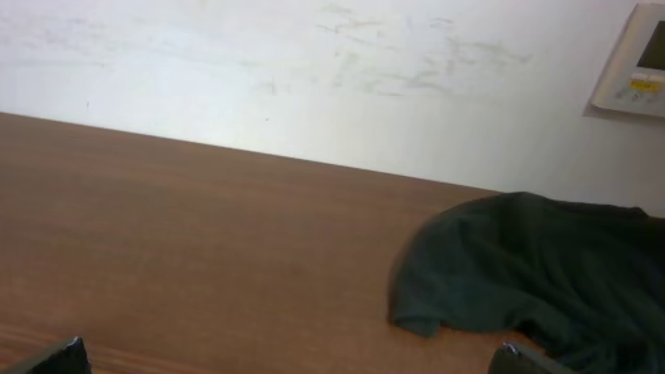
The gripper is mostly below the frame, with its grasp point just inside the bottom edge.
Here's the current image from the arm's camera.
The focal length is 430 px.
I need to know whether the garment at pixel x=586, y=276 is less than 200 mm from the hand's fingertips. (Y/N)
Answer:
N
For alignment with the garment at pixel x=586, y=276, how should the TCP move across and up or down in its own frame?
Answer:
right 291 mm; down 166 mm
